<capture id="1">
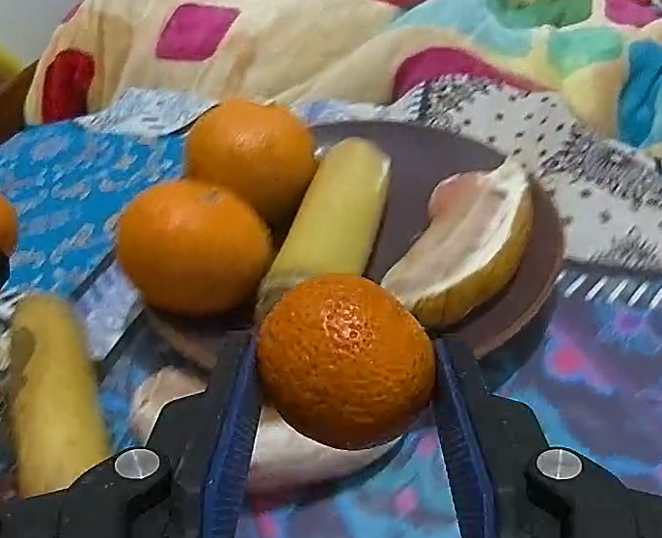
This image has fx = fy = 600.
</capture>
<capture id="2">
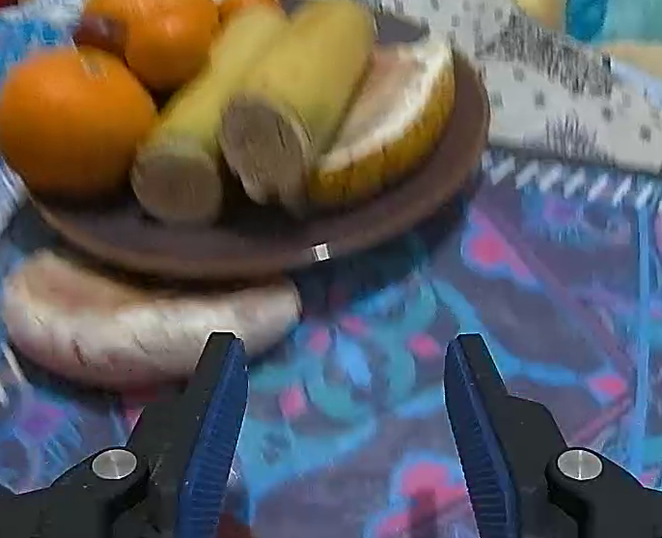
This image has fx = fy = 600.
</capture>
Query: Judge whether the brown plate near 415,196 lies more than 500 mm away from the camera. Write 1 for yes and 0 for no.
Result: 0
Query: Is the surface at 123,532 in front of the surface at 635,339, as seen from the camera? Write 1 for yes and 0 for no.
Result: 1
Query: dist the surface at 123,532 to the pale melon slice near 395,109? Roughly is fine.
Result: 173 mm
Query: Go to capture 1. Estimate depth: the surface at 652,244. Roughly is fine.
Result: 261 mm
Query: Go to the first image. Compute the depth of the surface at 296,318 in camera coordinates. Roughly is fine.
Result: 114 mm
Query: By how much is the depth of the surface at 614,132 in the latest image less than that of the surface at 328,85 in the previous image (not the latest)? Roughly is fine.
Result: 269 mm
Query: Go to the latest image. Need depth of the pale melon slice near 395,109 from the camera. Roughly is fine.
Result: 208 mm
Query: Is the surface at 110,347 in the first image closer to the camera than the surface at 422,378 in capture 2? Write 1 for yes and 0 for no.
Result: 0
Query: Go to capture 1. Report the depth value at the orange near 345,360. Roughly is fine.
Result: 107 mm
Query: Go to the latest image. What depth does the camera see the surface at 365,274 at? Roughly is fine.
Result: 202 mm
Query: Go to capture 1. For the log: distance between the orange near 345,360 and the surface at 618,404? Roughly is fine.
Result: 151 mm
